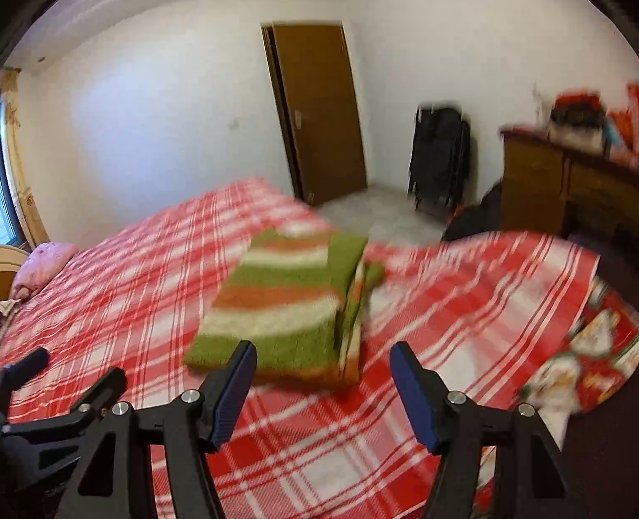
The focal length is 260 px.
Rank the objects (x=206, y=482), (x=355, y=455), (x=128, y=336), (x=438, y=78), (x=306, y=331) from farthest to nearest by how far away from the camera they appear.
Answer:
(x=438, y=78) > (x=128, y=336) > (x=306, y=331) > (x=355, y=455) > (x=206, y=482)

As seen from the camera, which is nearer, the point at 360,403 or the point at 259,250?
the point at 360,403

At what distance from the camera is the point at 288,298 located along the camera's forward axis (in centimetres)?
32.1

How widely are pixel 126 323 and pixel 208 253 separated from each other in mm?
270

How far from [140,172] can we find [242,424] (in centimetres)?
249.6

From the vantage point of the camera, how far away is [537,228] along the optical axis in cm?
78.3

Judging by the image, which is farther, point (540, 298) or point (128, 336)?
point (128, 336)

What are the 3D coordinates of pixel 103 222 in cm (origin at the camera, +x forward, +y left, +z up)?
(183.1, 208.5, 40.3)

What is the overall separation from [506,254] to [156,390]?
1.859 ft

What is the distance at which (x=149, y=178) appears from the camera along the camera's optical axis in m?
1.945

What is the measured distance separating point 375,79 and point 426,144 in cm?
103.3

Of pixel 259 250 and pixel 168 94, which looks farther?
pixel 168 94

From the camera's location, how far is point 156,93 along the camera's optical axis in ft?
5.396

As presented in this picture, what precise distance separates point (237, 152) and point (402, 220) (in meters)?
1.651

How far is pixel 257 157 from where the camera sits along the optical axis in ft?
7.744

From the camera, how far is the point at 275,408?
0.781 ft

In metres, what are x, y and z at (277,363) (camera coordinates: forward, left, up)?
(0.255, 0.045, -0.109)

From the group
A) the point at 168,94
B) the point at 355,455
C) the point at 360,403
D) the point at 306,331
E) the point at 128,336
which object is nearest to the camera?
the point at 355,455

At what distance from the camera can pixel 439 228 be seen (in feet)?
6.034

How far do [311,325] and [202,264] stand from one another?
39.3 cm

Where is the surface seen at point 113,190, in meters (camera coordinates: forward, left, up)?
(1.789, 1.926, 0.691)

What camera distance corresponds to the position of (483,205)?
55.56 inches

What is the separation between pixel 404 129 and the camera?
2.122m
